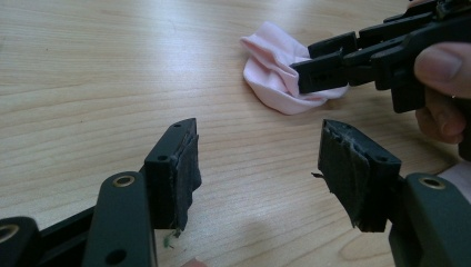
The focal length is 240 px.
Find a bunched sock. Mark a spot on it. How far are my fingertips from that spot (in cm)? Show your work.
Where the fingertips would meet: at (257, 137), depth ≈ 11.2 cm
Bunched sock: at (269, 78), depth ≈ 18.9 cm
Forward = object depth − fingertip depth = 18.9 − 11.2 = 7.7 cm
Right of the fingertips ≈ 1.7 cm
Down from the fingertips ≈ -4.5 cm
Total distance = √(forward² + right² + down²) = √(7.7² + 1.7² + (-4.5)²) = 9.1 cm
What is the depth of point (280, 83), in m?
0.183
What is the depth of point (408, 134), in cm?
20.5
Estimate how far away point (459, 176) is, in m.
0.183
